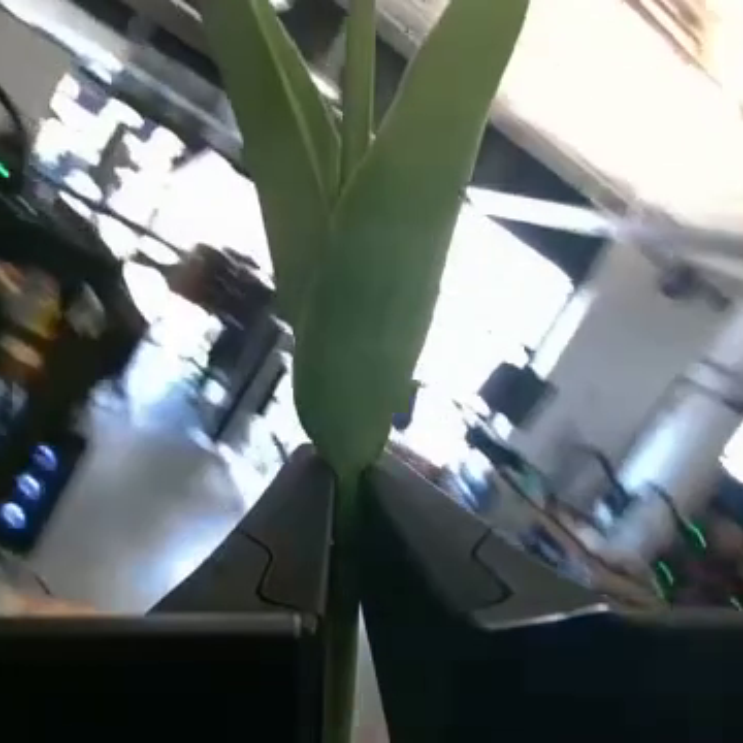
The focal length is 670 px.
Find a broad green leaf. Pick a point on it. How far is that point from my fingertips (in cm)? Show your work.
Where the fingertips would meet: at (354, 479), depth ≈ 10.9 cm
Broad green leaf: at (364, 327), depth ≈ 10.2 cm
Ahead = object depth - fingertip depth = 10.2 - 10.9 = -0.7 cm
Right of the fingertips ≈ 0.1 cm
Down from the fingertips ≈ -2.4 cm
Straight-line distance = √(ahead² + right² + down²) = √((-0.7)² + 0.1² + (-2.4)²) = 2.5 cm
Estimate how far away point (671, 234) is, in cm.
353.9
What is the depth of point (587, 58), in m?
3.439
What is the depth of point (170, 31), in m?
4.287
